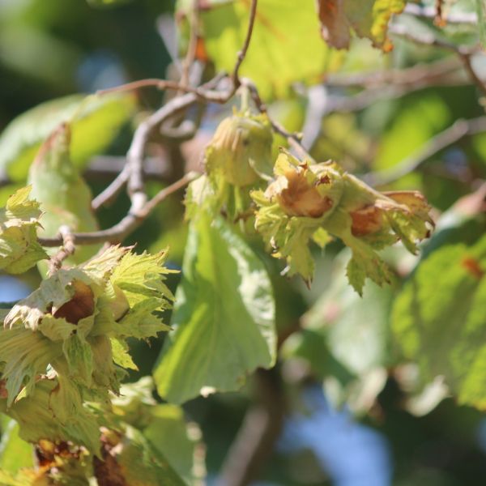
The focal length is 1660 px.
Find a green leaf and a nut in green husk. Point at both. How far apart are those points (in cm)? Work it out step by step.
Green leaf: at (217, 316), depth ≈ 64.4 cm
Nut in green husk: at (336, 217), depth ≈ 56.2 cm
Gap across the image ≈ 5.6 cm
Depth gap = 64.4 - 56.2 = 8.2 cm
Total distance = √(gap across the image² + depth gap²) = √(5.6² + 8.2²) = 9.9 cm
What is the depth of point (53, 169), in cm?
68.4
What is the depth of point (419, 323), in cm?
71.2
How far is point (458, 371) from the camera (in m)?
0.707
